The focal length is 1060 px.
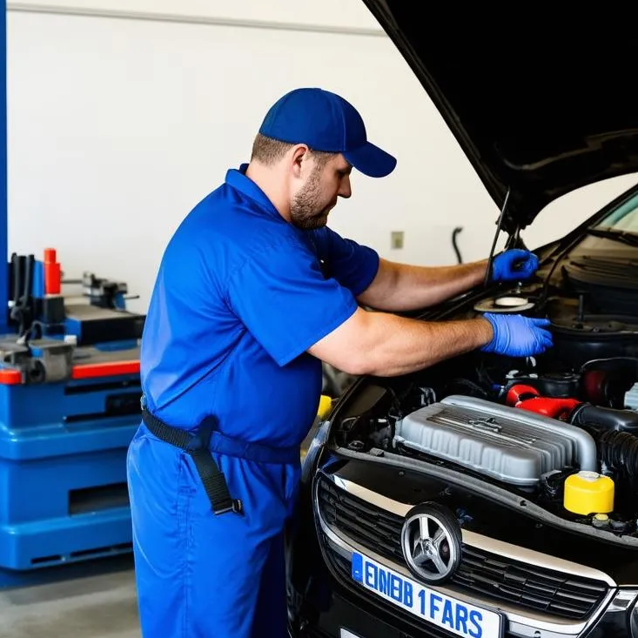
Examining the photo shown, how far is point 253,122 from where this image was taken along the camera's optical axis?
20.0 ft

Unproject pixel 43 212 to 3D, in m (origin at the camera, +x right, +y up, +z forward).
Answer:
(-1.42, 0.55, 5.44)

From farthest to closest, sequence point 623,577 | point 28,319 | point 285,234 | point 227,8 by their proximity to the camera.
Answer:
point 227,8 > point 28,319 > point 285,234 > point 623,577

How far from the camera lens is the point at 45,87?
5355mm

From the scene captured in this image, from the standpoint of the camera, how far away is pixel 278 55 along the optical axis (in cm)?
614

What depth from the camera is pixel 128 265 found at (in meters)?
5.76

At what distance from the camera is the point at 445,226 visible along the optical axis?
7.08 metres

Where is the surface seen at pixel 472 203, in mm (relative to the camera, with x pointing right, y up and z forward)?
(1046, 791, 7240)

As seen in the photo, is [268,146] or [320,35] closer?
[268,146]

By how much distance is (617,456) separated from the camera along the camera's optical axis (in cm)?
211

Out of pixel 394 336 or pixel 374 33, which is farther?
pixel 374 33

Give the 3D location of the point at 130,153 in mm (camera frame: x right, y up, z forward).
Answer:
(-1014, 891, 5684)

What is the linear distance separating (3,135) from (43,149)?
194cm

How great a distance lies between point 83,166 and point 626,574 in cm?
432

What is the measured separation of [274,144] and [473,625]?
1.03 meters

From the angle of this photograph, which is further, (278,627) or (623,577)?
(278,627)

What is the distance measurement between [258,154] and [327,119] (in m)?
0.18

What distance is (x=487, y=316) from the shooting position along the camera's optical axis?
8.12 ft

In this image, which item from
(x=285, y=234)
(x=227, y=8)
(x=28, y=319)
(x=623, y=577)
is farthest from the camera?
(x=227, y=8)

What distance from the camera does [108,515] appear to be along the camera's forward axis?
139 inches

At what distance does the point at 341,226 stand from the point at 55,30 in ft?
7.01

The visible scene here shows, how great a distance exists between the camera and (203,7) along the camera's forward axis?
19.0 ft

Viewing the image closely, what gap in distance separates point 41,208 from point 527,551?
13.5 feet
